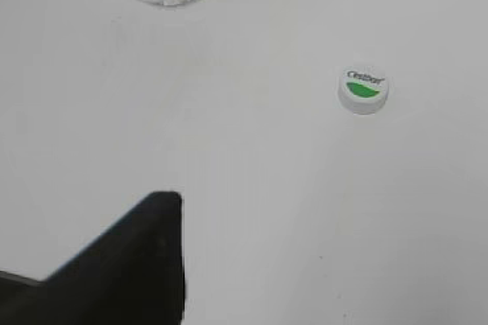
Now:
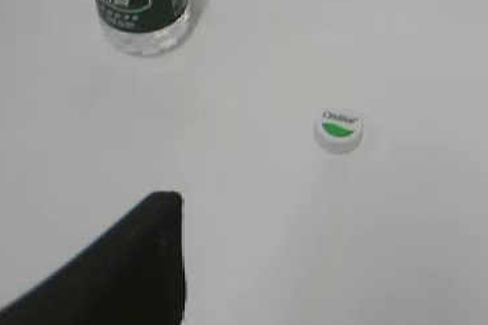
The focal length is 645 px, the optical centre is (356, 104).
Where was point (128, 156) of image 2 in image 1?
[148, 111]
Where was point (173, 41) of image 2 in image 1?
out of view
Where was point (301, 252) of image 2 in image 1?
[320, 215]
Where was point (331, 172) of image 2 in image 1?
[353, 134]
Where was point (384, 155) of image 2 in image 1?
[407, 118]
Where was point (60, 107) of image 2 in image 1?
[80, 58]
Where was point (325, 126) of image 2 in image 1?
[349, 85]
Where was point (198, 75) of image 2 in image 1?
[220, 29]
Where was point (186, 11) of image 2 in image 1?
out of view
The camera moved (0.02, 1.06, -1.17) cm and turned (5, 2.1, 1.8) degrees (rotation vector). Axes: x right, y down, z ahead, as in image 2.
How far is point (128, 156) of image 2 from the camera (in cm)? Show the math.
Same point in image 1: (148, 111)
Lens distortion: small
Corrected for the turn = (148, 111) rotated by (-5, -2.1, -1.8) degrees = (122, 175)
Shift in y = 175 − 156 = 19 px
Pixels from centre = 175 − 104 = 71 px
Depth = (focal length × move down − pixels from centre × move ahead) ÷ shift = (645 × 1.06 − 71 × (-1.17)) ÷ 19 = (683.7 − (-83.07)) ÷ 19 = 766.77 ÷ 19 = 40.4 cm
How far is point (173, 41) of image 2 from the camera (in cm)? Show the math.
Same point in image 1: out of view, so can't triangulate
Depth by eye ≈ 45.3 cm
